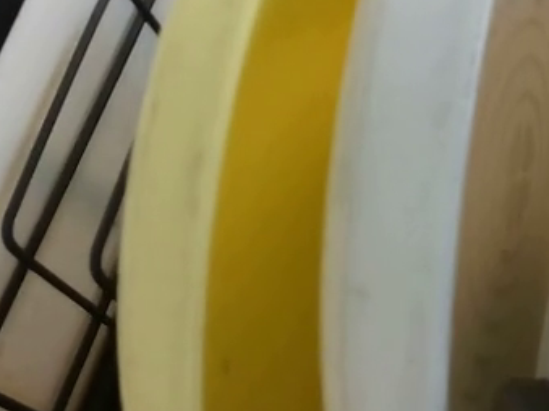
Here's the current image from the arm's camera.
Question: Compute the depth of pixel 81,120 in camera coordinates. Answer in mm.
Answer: 276mm.

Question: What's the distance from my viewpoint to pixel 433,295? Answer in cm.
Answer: 11.1cm.

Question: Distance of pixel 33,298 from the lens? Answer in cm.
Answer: 26.9cm.

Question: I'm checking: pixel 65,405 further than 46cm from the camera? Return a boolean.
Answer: False

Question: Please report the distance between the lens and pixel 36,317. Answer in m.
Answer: 0.272m.

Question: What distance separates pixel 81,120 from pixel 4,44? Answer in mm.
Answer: 41mm.

